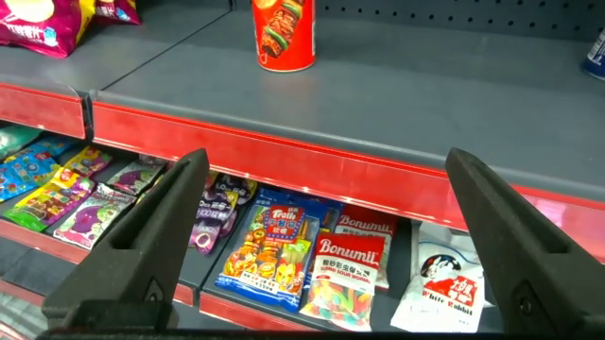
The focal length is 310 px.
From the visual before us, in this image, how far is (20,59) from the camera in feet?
1.193

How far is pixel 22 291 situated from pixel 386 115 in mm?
1223

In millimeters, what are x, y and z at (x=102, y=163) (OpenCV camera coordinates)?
(-538, -18, 834)

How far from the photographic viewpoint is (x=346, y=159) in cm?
23.7

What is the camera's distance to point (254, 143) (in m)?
0.254

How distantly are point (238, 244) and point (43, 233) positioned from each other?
16.90 inches

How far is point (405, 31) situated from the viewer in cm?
42.1

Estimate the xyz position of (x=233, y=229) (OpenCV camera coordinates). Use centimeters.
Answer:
(-15.4, 13.2, 68.9)

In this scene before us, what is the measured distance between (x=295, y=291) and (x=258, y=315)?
0.083 meters

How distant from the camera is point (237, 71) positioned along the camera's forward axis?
33.1cm

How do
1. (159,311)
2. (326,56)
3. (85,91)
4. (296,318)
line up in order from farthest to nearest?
(296,318)
(326,56)
(85,91)
(159,311)

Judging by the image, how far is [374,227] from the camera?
67.6 centimetres

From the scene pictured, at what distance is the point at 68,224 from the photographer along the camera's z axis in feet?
2.218

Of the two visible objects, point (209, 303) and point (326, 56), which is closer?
point (326, 56)

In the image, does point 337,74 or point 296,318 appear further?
point 296,318

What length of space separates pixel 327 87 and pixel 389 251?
45.8 centimetres

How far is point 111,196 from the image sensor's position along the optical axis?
2.403 ft

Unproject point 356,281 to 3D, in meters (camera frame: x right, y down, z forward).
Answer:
(0.098, 0.202, 0.564)

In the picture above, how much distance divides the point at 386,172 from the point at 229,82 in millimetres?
181

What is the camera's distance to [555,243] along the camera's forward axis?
0.078m

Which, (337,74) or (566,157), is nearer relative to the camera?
(566,157)

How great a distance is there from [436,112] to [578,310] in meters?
0.230

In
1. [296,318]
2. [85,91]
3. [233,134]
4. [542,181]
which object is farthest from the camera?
[296,318]
